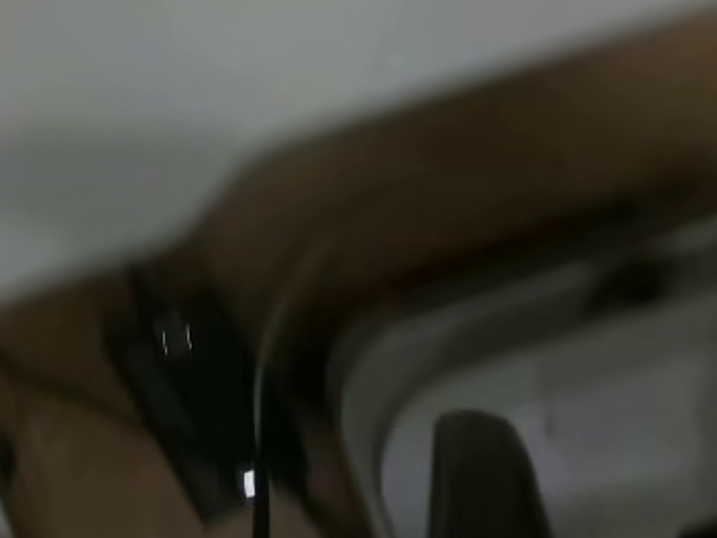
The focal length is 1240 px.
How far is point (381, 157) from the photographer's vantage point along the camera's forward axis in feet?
3.847

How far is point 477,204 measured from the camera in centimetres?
120.0

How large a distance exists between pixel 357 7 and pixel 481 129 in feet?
2.448

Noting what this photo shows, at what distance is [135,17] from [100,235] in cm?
8.0

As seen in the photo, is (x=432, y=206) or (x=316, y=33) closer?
(x=316, y=33)

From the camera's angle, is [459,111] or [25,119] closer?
[25,119]

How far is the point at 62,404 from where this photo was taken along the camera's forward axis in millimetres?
1159

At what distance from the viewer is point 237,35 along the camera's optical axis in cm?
44.6

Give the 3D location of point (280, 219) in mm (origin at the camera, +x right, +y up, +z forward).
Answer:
(-73, 47, 1164)

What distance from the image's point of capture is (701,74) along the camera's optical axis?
1.223m

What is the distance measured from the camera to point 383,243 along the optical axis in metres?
1.187

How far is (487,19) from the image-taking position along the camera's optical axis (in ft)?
1.511

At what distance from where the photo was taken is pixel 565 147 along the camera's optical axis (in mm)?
1208

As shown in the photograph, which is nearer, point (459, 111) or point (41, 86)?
point (41, 86)

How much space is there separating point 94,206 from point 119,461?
779mm

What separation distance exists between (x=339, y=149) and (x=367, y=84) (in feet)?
2.327

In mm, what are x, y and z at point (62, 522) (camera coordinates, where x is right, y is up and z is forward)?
(-281, -241, 1184)

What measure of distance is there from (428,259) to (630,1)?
0.737 meters

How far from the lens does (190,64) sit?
444 millimetres

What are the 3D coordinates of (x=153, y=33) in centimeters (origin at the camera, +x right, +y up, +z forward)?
(-7.3, 8.5, 44.1)

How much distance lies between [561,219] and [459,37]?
2.544 ft
